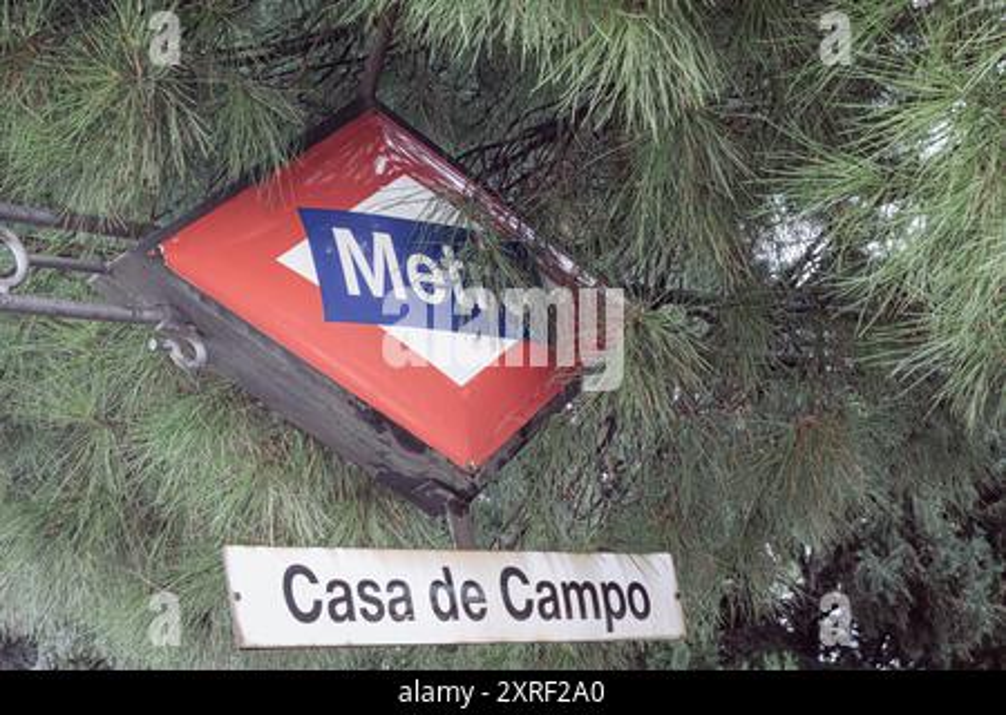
Whats the length of the white rectangular sign at <448, 597>
[A] 1.58 meters
[B] 0.56 meters
[C] 0.34 meters
[D] 0.94 meters
[D] 0.94 meters
How far apart, point to point, are the red metro sign at <358, 304> and the white rectangular sign at <448, 597>?
[A] 1.25 meters
[B] 0.72 meters
[B] 0.72 meters
How far off is the red metro sign at <358, 304> from whoever took this picture?
[A] 8.37 meters
[B] 15.73 meters
[C] 29.57 meters
[D] 4.45 meters
[D] 4.45 meters
